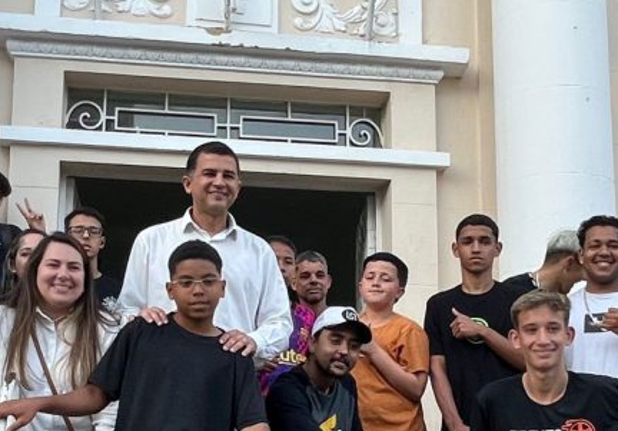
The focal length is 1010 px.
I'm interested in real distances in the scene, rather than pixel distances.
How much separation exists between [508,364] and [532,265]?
2113 millimetres

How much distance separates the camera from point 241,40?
7.33 meters

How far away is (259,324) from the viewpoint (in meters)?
4.24

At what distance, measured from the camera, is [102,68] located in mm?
7194

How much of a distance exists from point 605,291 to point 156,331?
2.20m

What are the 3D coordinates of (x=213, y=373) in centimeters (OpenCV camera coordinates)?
(-33, 55, 346)

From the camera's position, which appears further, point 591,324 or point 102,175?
point 102,175

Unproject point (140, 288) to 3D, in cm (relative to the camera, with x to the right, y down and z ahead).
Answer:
(-72, 31, 428)

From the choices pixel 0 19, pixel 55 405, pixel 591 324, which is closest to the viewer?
pixel 55 405

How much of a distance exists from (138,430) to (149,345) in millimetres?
311

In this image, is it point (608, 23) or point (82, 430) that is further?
point (608, 23)

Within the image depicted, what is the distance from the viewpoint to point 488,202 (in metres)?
7.50

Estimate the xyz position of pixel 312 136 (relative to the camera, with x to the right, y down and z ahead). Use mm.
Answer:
(20, -572, 7569)

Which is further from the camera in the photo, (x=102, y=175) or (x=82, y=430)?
(x=102, y=175)

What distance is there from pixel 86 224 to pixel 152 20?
2677 millimetres

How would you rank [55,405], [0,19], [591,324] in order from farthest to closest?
[0,19]
[591,324]
[55,405]

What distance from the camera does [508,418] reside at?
12.5 ft

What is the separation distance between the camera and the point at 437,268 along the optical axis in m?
7.25

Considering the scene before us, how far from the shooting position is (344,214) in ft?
32.9

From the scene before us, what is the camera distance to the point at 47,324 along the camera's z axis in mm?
3940

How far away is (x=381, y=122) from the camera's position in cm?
772

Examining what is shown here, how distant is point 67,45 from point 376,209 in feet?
8.24

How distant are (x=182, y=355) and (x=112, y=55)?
4.18m
